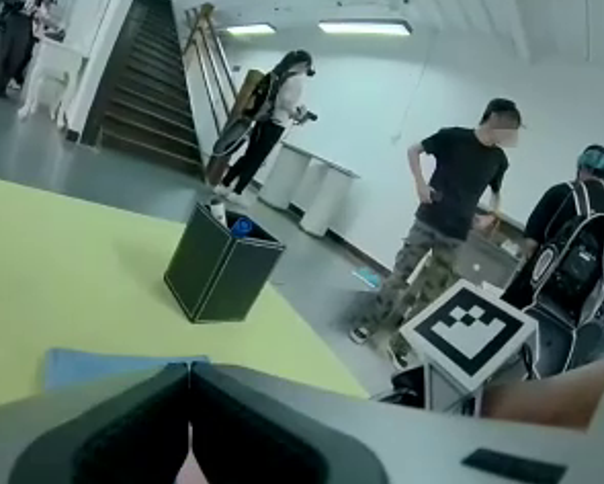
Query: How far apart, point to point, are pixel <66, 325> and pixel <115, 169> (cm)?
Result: 221 cm.
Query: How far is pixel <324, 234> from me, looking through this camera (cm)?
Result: 355 cm.
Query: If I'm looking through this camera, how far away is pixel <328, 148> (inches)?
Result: 146 in.
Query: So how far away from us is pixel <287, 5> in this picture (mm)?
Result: 3476 mm.
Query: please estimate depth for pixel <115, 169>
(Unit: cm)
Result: 198 cm.
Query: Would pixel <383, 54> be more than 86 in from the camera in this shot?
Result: Yes.
